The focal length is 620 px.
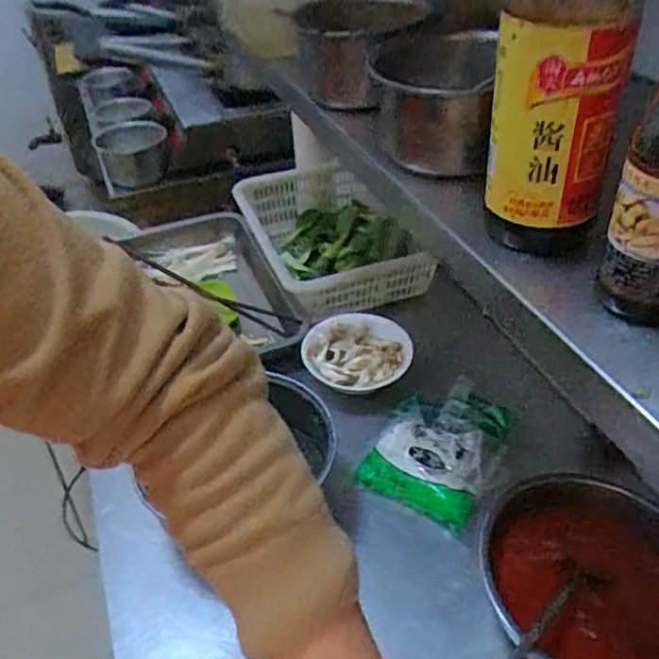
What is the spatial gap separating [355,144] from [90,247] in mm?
268

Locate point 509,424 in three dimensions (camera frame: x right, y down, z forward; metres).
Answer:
(0.209, 0.110, 0.723)

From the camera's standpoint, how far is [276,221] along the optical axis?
1.09 meters

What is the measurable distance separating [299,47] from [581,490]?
19.93 inches

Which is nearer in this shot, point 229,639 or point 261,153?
point 229,639

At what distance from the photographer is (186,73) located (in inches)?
52.01

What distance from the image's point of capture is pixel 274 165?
118.2cm

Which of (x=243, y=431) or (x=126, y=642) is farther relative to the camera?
(x=126, y=642)

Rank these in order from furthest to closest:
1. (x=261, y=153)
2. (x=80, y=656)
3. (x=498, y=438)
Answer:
(x=80, y=656) → (x=261, y=153) → (x=498, y=438)

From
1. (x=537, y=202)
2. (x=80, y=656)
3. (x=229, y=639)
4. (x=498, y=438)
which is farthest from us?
(x=80, y=656)

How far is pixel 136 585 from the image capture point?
2.119 ft

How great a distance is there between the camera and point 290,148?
1105 millimetres

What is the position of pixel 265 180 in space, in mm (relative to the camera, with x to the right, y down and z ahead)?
(-112, -262, 1097)

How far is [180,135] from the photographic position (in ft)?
4.09

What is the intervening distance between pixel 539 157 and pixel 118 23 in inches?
58.76

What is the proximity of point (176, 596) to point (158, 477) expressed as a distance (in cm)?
36.0

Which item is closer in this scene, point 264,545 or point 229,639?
point 264,545

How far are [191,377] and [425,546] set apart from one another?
436mm

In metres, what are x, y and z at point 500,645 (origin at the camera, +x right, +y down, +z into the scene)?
(0.159, 0.293, 0.576)

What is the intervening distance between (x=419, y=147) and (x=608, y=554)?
0.42 meters

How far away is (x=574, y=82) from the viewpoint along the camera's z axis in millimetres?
308

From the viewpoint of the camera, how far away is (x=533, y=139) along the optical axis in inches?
13.11

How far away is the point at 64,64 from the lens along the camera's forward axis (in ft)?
5.62
